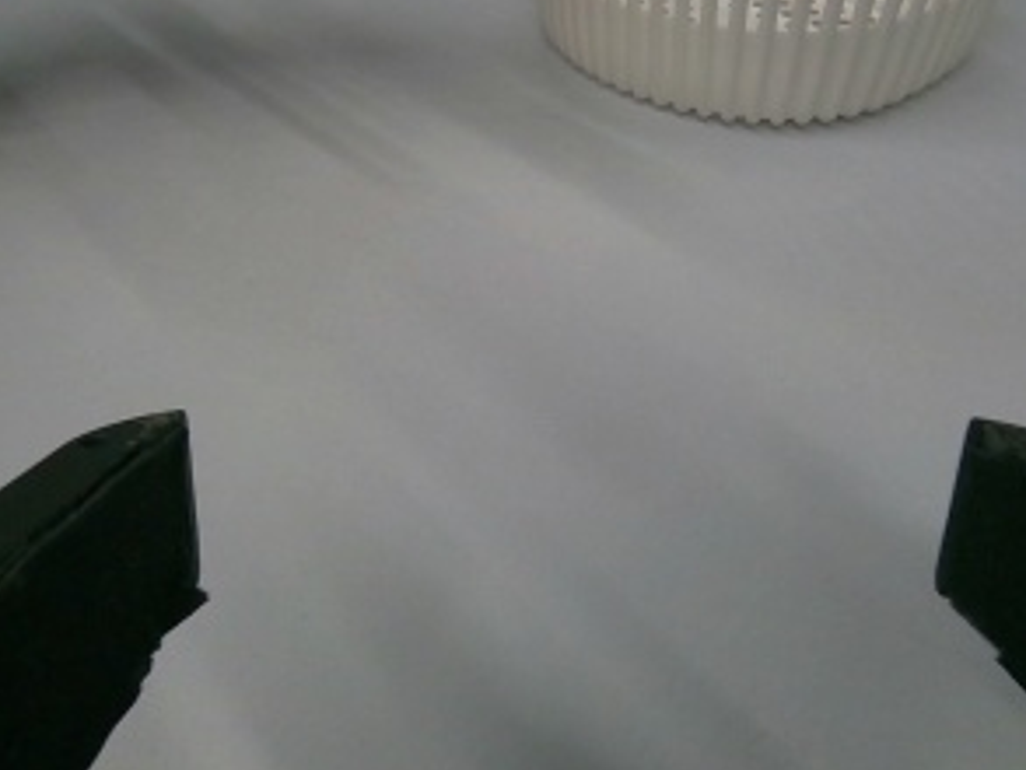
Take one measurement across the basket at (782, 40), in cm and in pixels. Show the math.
True size ≈ 12.5 cm
Opposite edges: (555, 42), (971, 42)
Size in pixels = 971 − 555 = 416 px
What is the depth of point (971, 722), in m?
0.125
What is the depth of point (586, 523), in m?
0.157
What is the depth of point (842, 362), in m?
0.173
